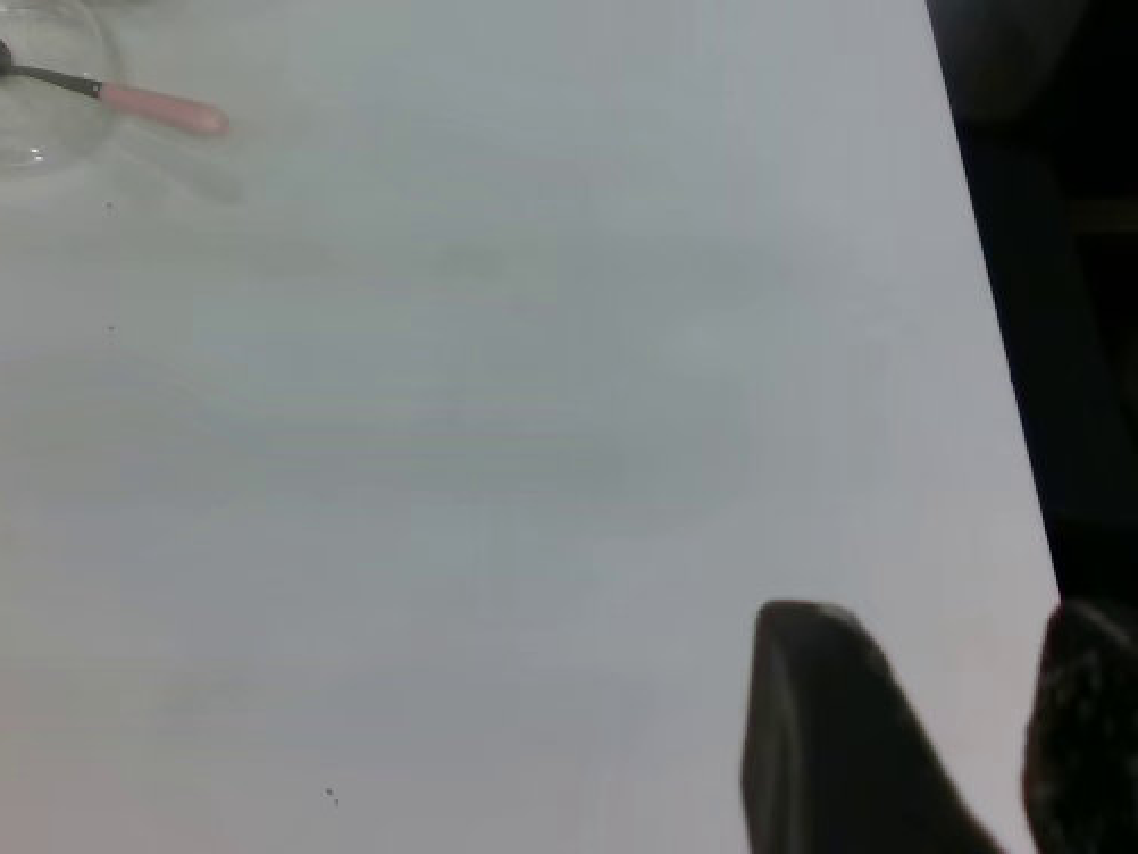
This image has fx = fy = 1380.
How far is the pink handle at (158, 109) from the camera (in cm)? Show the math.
True size ≈ 5.2 cm
Opposite edges: (102, 95), (227, 126)
Size in pixels = √((227 − 102)² + (126 − 95)²) = 129 px
Depth = focal length × true size / size in pixels = 1380 × 5.2 / 129 = 55.6 cm
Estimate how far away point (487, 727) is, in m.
0.449
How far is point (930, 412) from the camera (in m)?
0.511
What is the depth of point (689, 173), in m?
0.555
